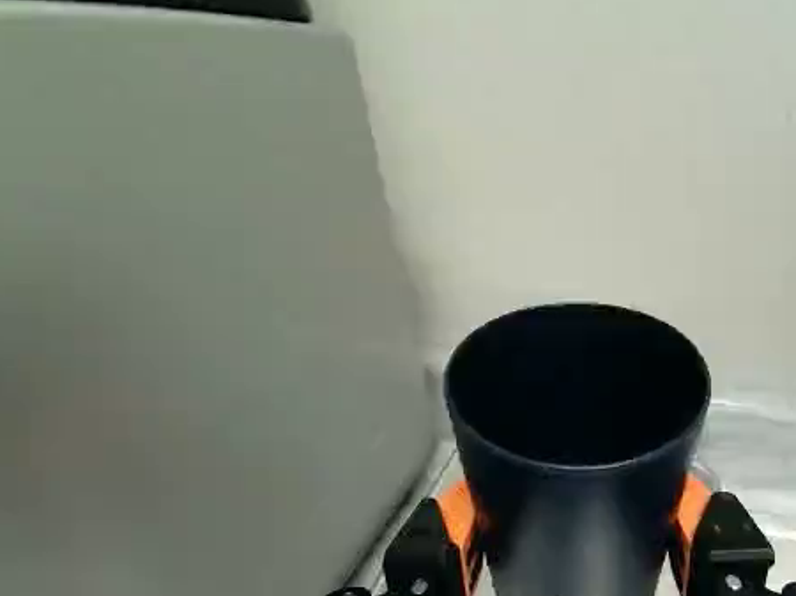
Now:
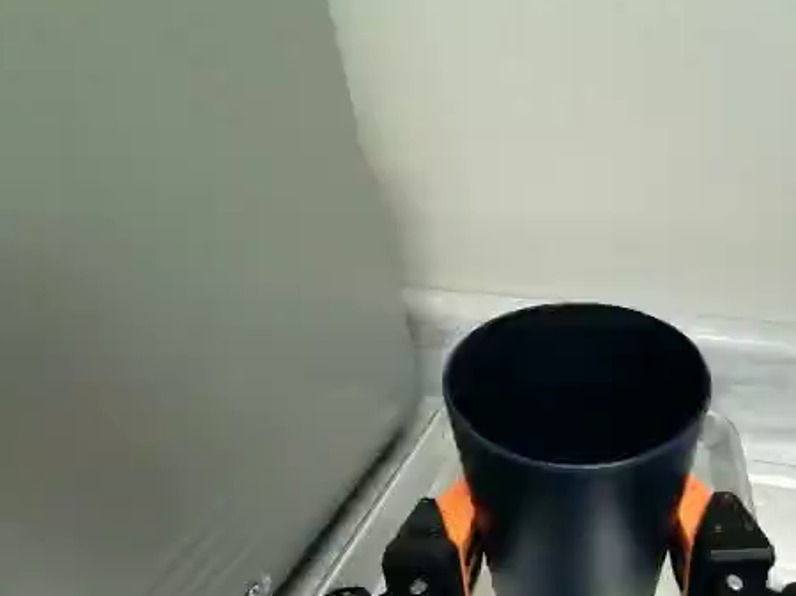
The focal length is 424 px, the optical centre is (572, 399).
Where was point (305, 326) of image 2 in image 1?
[344, 398]
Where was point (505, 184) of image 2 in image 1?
[515, 263]
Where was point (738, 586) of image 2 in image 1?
on the gripper
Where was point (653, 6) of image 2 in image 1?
[645, 130]
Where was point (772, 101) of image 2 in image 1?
[746, 207]
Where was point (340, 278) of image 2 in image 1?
[374, 353]
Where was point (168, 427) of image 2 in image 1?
[240, 495]
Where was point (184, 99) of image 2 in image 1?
[265, 236]
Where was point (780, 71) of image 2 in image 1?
[753, 184]
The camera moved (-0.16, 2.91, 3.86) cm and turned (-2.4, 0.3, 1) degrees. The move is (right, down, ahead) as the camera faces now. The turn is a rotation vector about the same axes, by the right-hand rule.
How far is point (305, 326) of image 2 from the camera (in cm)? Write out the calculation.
Match in image 1: (344, 398)
Lens distortion: small
Without the rotation = (344, 398) rotated by (2.4, -0.3, -1) degrees = (341, 384)
Parallax in y = 384 - 326 = 58 px
Pixels from centre = 384 - 399 = -15 px
Depth = (focal length × move down - pixels from centre × move ahead) / parallax = (424 × 2.91 - (-15) × 3.86) / 58 = (1233.84 - (-57.9)) / 58 = 1291.74 / 58 = 22.3 cm
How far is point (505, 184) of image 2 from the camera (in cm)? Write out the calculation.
Match in image 1: (515, 263)
Lens distortion: small
Without the rotation = (515, 263) rotated by (2.4, -0.3, -1) degrees = (509, 244)
Parallax in y = 244 - 184 = 60 px
Pixels from centre = 244 - 399 = -155 px
Depth = (focal length × move down - pixels from centre × move ahead) / parallax = (424 × 2.91 - (-155) × 3.86) / 60 = (1233.84 - (-598.3)) / 60 = 1832.14 / 60 = 30.5 cm
